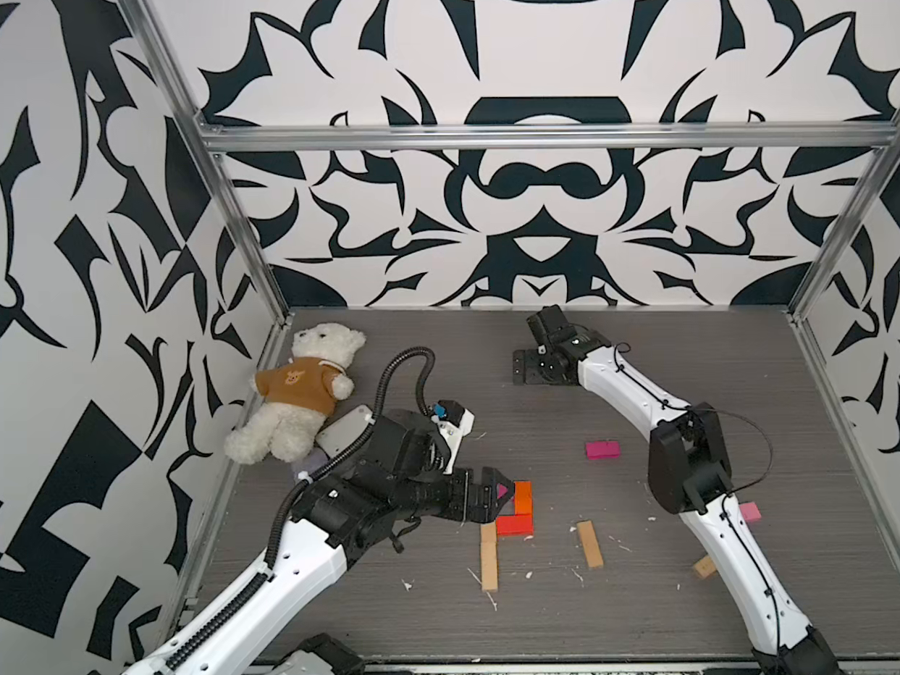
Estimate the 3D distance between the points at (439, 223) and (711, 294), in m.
0.634
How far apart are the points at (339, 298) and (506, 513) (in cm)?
63.8
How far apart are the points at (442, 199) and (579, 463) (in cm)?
56.8
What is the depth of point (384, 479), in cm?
58.2
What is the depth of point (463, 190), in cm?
105.0
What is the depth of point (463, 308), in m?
1.268
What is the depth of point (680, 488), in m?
0.691
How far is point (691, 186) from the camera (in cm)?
105.1
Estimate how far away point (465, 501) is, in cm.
66.3
